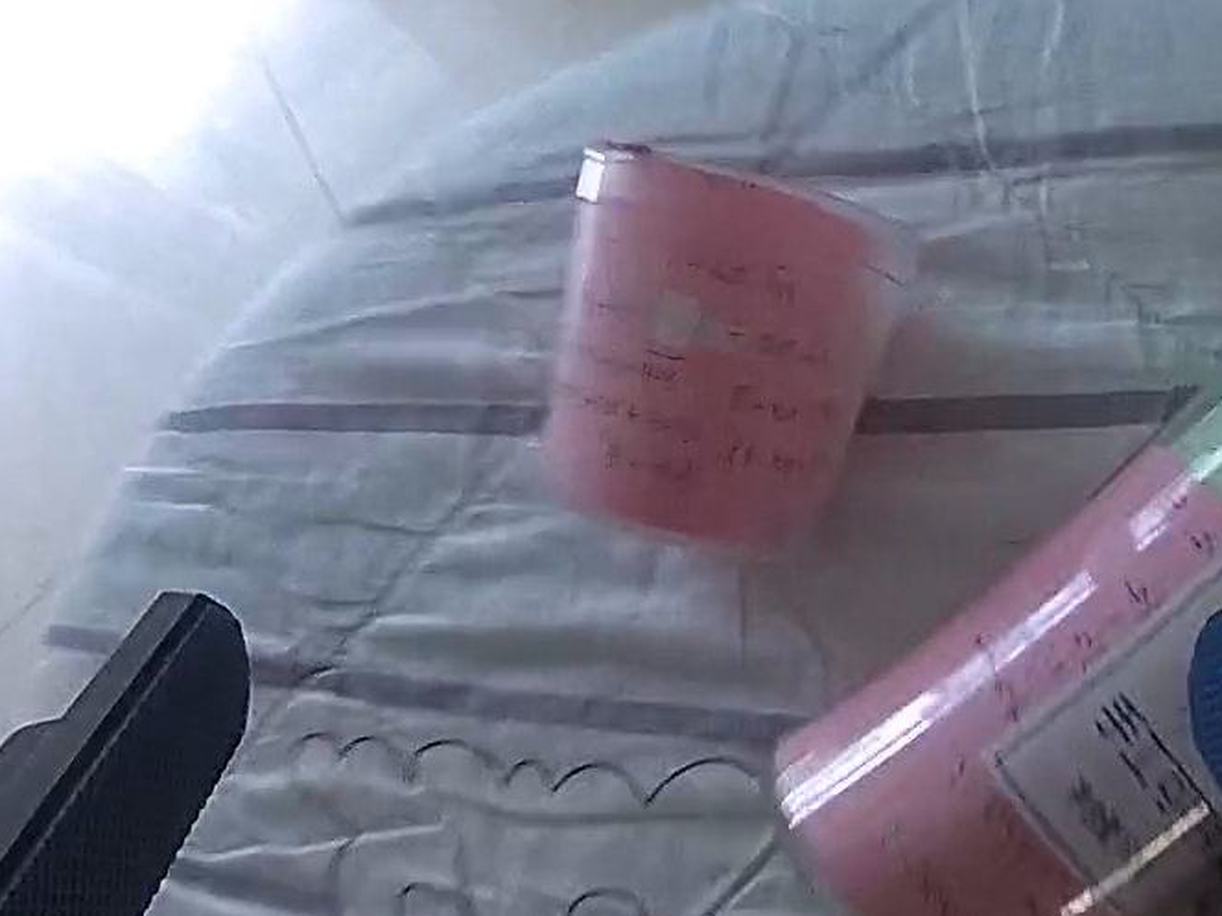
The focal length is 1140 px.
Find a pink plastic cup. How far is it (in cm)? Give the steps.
Pixel: (714, 373)
Opposite edges: (659, 536), (755, 175)
Size in the image = sqrt((755 - 659)^2 + (536 - 175)^2) = 374 px
Actual size: about 6.9 cm
Distance = focal length * actual size / size in the image = 1140 * 6.9 / 374 = 21.0 cm
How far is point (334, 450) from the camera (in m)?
0.274
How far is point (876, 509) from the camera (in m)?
0.231
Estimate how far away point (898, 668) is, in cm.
17.7
